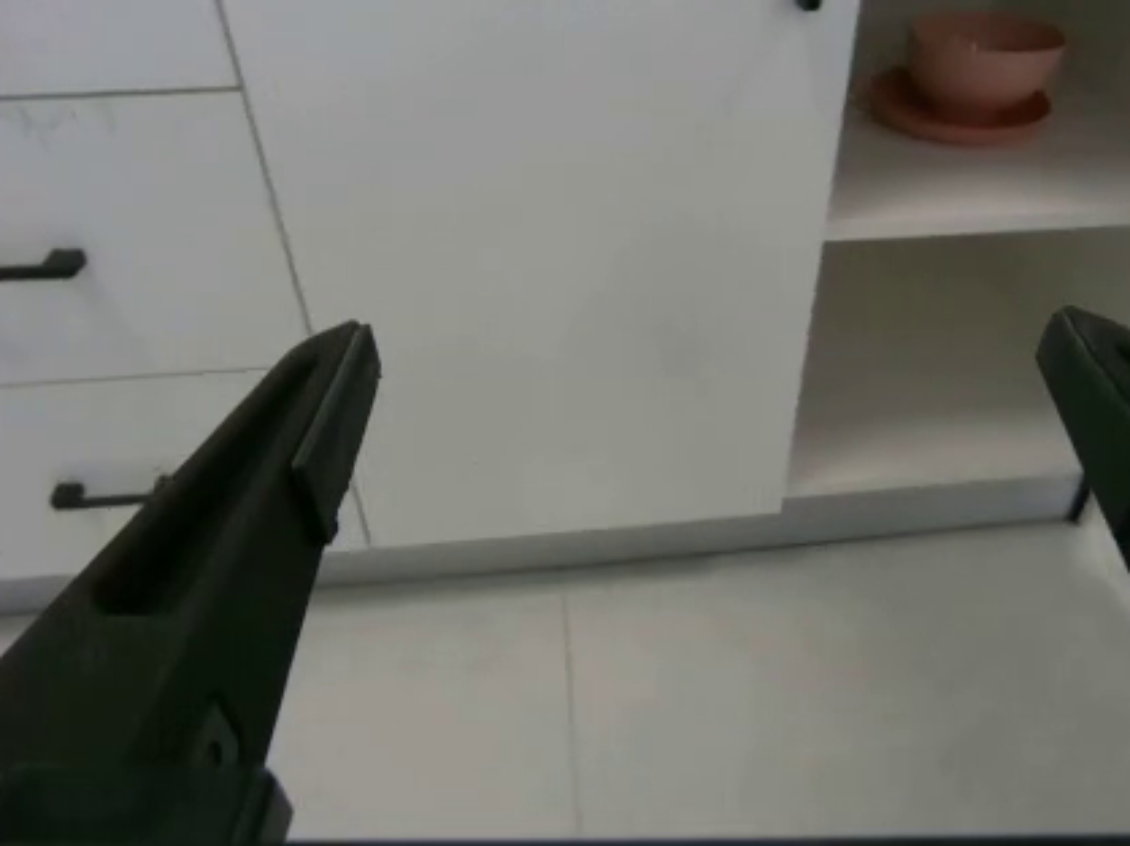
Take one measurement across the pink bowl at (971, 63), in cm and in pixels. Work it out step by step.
Actual size: about 12.7 cm
Edge pixels: (909, 63), (1058, 63)
Size in the image = 1058 - 909 = 149 px
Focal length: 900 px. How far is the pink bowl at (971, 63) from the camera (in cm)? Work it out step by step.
Depth = focal length * actual size / size in the image = 900 * 12.7 / 149 = 76.7 cm
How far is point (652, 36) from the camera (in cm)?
57.2
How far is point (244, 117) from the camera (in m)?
0.573
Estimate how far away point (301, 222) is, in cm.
62.0
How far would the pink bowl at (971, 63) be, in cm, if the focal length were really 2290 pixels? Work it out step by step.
Depth = focal length * actual size / size in the image = 2290 * 12.7 / 149 = 195.2 cm
